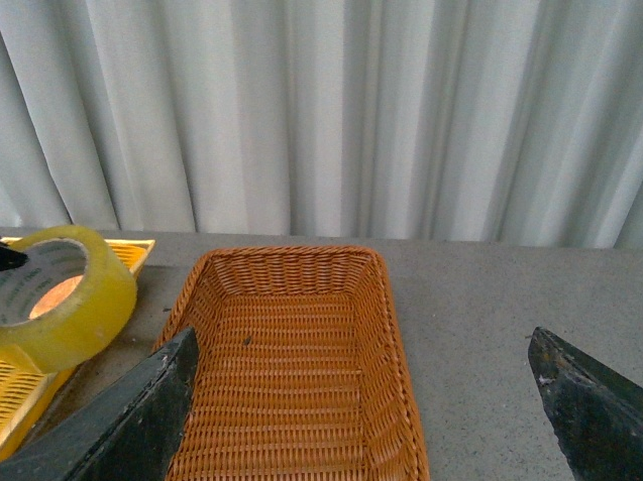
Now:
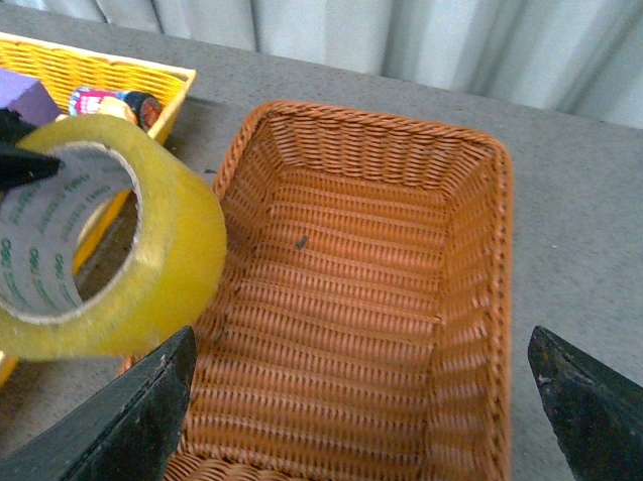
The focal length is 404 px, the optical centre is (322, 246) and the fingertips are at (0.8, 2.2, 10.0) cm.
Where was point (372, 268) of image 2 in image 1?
[304, 348]
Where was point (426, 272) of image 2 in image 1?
[345, 343]
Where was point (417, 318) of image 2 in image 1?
[344, 373]
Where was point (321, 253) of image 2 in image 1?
[263, 345]
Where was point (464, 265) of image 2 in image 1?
[368, 328]
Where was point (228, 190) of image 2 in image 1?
[187, 305]
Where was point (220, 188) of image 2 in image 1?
[179, 311]
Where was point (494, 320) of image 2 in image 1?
[392, 347]
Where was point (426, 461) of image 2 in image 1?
[371, 469]
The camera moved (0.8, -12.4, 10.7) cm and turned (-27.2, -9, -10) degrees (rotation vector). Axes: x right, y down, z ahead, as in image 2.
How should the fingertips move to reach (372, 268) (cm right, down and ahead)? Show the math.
In image 1: (304, 348)
Lens distortion: small
Without the rotation = (304, 348) rotated by (27.2, 9, 10) degrees = (368, 154)
Shift in y = 154 - 268 = -114 px
Pixels from centre = 154 - 246 = -92 px
Depth = (focal length * move down - pixels from centre * move ahead) / shift = (404 * (-12.4) - (-92) * 10.7) / (-114) = (-5009.6 - (-984.4)) / (-114) = -4025.2 / (-114) = 35.3 cm
Right of the camera = (x - centre x) * depth / focal length = (372 - 322) * 35.3 / 404 = 4.4 cm
Down from the camera = (y - centre y) * depth / focal length = (268 - 246) * 35.3 / 404 = 1.9 cm
From the fingertips = (right, down, depth) - fingertips = (4.4, 1.9, 35.3) - (0.8, 2.2, 10.0) = (3.6, -0.3, 25.3) cm
Between the fingers? no
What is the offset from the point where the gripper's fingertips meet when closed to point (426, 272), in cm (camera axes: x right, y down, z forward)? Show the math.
In image 1: (345, 343)
Lens distortion: small
Without the rotation = (345, 343) rotated by (27.2, 9, 10) degrees = (410, 157)
Shift in y = 157 - 272 = -115 px
Pixels from centre = 157 - 246 = -89 px
Depth = (focal length * move down - pixels from centre * move ahead) / shift = (404 * (-12.4) - (-89) * 10.7) / (-115) = (-5009.6 - (-952.3)) / (-115) = -4057.3 / (-115) = 35.3 cm
Right of the camera = (x - centre x) * depth / focal length = (426 - 322) * 35.3 / 404 = 9.1 cm
Down from the camera = (y - centre y) * depth / focal length = (272 - 246) * 35.3 / 404 = 2.3 cm
From the fingertips = (right, down, depth) - fingertips = (9.1, 2.3, 35.3) - (0.8, 2.2, 10.0) = (8.3, 0.1, 25.3) cm
Between the fingers? no
